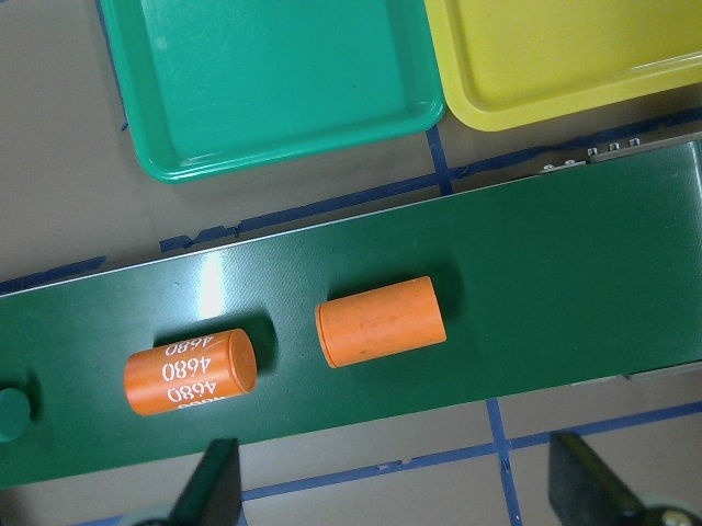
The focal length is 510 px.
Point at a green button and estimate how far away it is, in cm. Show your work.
Pixel: (13, 400)
Opposite edges: (15, 389), (15, 438)
Apparent span = 438 - 389 = 49 px
Actual span ≈ 3.8 cm
Depth = focal length * actual span / apparent span = 510 * 3.8 / 49 = 39.6 cm
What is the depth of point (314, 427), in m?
0.382
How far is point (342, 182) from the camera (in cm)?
42.6
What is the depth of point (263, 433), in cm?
38.5
